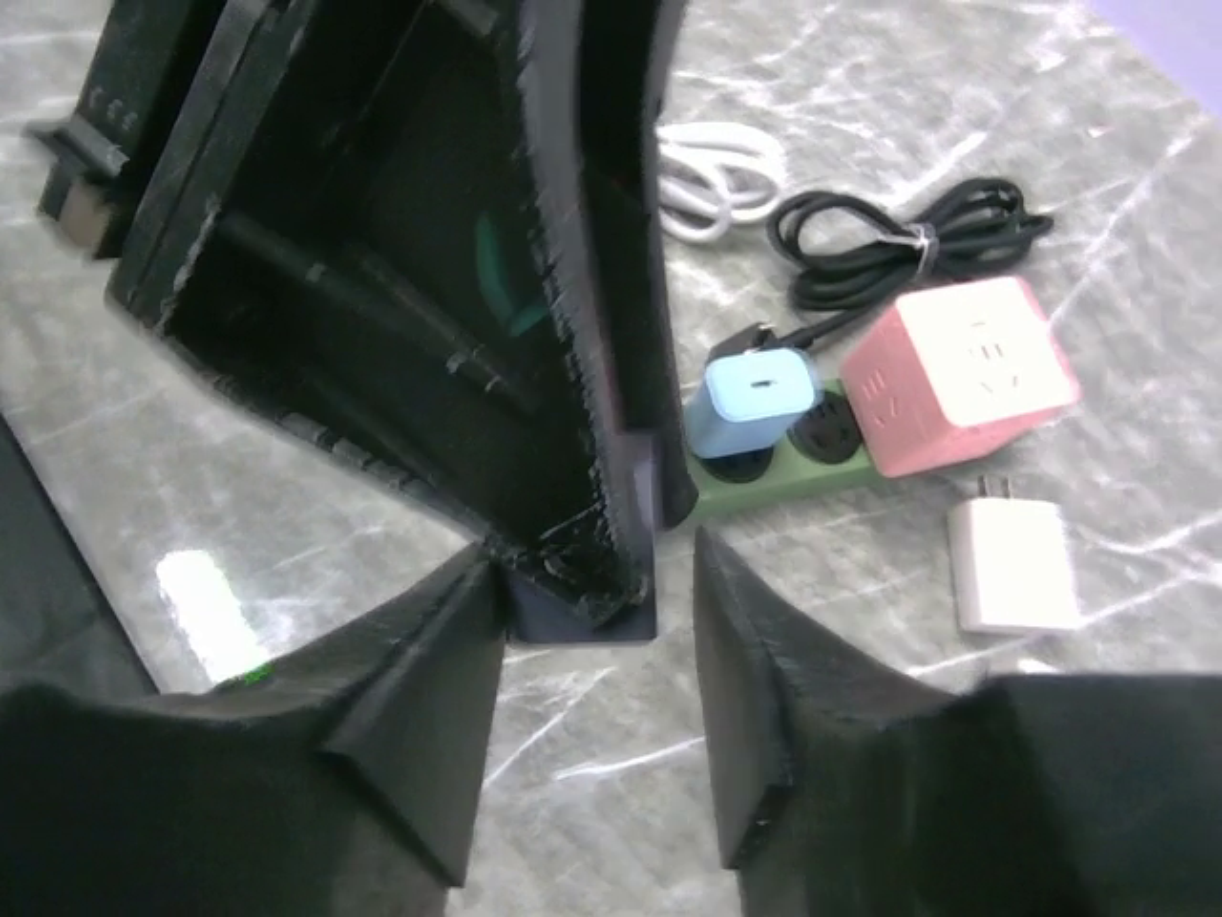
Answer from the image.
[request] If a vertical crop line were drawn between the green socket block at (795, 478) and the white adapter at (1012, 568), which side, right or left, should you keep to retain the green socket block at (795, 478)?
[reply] left
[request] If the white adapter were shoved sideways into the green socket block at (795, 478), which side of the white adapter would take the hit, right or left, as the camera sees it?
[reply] left
